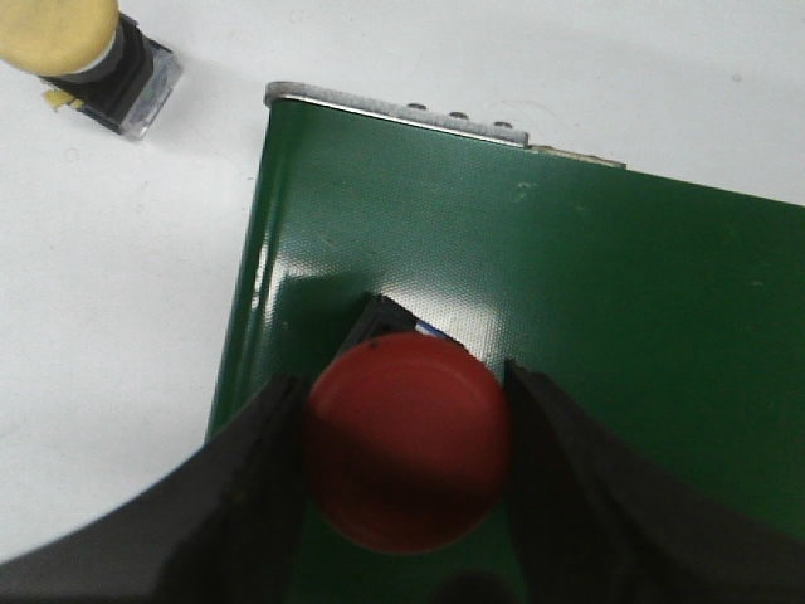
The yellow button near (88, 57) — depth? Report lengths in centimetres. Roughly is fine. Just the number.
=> 18
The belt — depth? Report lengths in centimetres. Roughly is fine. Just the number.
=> 19
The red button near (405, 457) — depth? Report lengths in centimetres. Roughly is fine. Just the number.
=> 11
